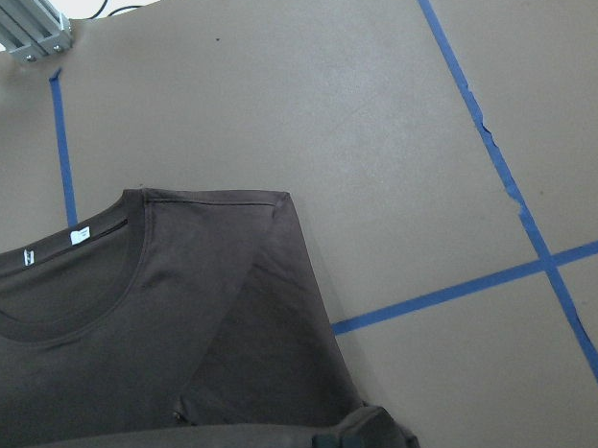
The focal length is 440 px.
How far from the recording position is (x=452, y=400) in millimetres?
344

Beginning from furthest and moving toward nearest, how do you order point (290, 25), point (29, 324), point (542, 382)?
point (290, 25) > point (29, 324) > point (542, 382)

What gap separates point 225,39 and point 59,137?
7.96 inches

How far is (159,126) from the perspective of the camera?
1.486ft

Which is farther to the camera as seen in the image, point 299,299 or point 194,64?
point 194,64

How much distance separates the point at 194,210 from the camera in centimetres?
42.0

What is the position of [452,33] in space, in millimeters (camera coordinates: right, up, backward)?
(152, 190, -439)

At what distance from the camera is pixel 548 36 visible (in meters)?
0.424

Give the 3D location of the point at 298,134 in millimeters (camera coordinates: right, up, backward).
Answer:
(-1, 86, -429)

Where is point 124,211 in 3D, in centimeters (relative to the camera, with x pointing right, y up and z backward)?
(-16.9, 1.2, -43.0)

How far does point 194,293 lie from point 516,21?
0.404 m

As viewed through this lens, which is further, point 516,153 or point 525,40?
point 525,40

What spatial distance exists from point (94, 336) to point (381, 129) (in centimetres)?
32.3

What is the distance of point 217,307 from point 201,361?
47 mm

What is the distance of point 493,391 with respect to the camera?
1.121 ft

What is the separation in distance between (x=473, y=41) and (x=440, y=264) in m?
0.226

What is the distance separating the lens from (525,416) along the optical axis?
334mm

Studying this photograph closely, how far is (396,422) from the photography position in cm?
34.5

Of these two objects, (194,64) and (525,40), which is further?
(194,64)

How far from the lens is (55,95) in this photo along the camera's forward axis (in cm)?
48.1

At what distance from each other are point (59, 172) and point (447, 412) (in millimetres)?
424

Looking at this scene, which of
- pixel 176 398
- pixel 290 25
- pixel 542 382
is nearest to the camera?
pixel 542 382

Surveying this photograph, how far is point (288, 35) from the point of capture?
464 millimetres
